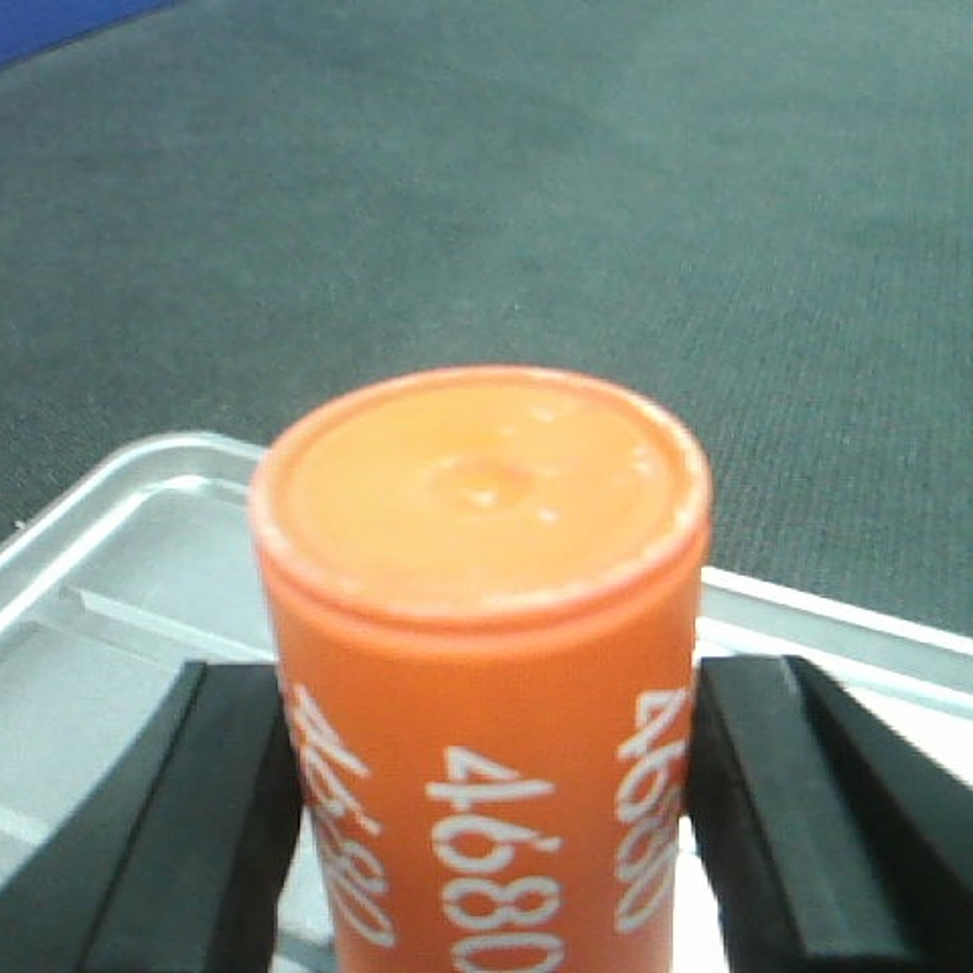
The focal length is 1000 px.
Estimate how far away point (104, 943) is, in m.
0.077
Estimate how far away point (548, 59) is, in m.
0.493
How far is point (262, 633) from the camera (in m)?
0.188
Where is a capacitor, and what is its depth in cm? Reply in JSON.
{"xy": [483, 611], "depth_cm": 7.2}
